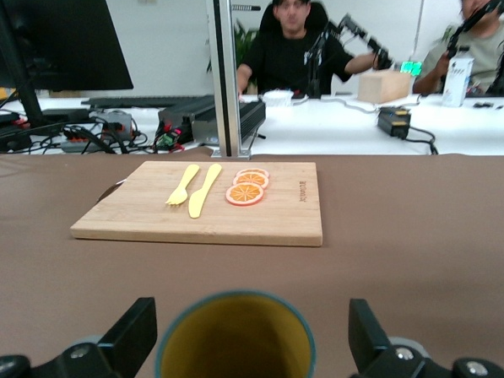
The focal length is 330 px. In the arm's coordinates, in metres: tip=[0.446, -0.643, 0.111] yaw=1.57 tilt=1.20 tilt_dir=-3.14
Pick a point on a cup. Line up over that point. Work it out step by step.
Cup: at (236, 346)
Spot straight below the gripper: below the picture
Error right in the picture ~ -0.014 m
Error up in the picture ~ 0.027 m
Picture right, in the arm's axes = (cos(yaw), sin(yaw)) = (cos(1.57), sin(1.57)) = (0.001, 1.000)
Picture up, in the arm's axes = (-sin(yaw), cos(yaw)) = (-1.000, 0.001)
Move = error right * picture right + error up * picture up = -0.014 * (0.001, 1.000) + 0.027 * (-1.000, 0.001) = (-0.027, -0.014) m
Goal = tip + move = (0.446, -0.643) + (-0.027, -0.014) = (0.419, -0.657) m
Distance to move = sqrt((-0.027)**2 + (-0.014)**2) = 0.030 m
Lined up already (within 0.02 m)? 0.030 >= 0.02, so no
